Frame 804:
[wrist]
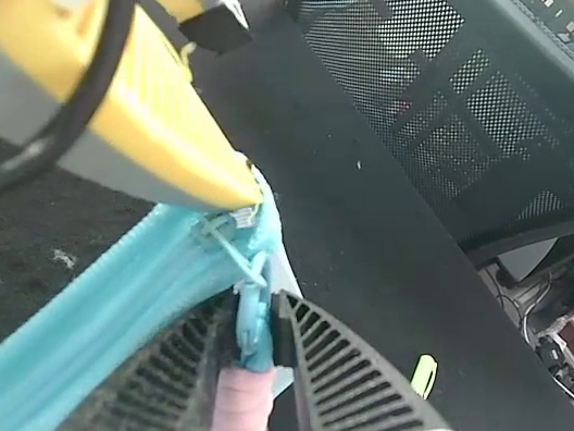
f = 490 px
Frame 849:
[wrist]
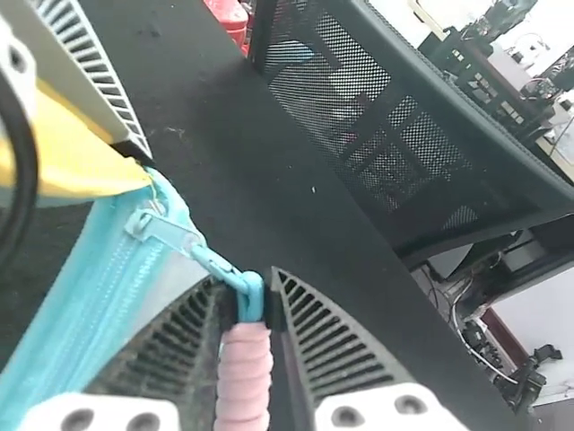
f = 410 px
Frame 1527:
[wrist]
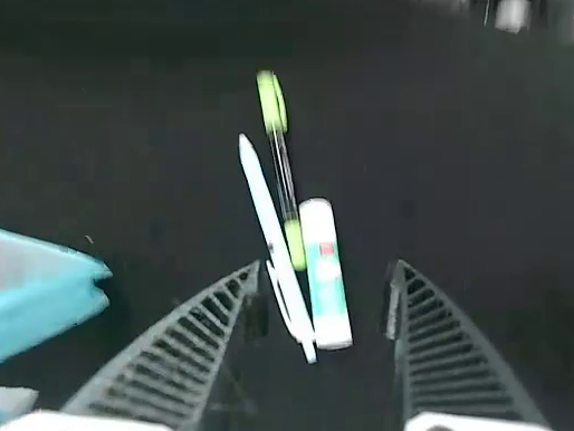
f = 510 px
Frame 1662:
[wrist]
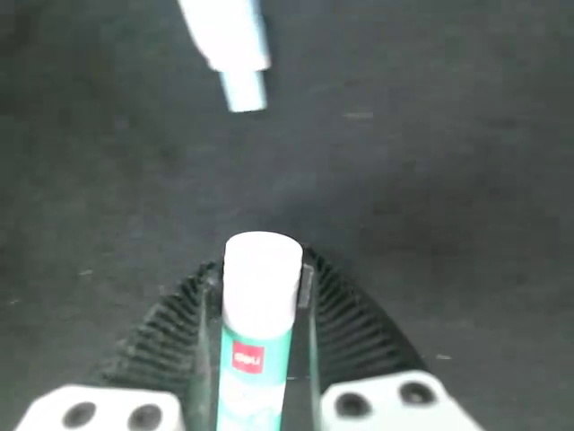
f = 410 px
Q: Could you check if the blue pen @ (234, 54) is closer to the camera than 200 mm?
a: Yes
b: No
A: a
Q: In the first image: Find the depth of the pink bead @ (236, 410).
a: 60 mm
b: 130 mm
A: b
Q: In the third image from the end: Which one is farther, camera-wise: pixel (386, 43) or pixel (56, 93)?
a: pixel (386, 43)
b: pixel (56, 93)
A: a
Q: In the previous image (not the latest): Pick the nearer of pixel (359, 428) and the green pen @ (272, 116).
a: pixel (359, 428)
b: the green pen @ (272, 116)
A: a
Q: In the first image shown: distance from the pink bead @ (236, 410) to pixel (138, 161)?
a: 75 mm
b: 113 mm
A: a
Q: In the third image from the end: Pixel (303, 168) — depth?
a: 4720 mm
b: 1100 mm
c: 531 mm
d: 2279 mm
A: c
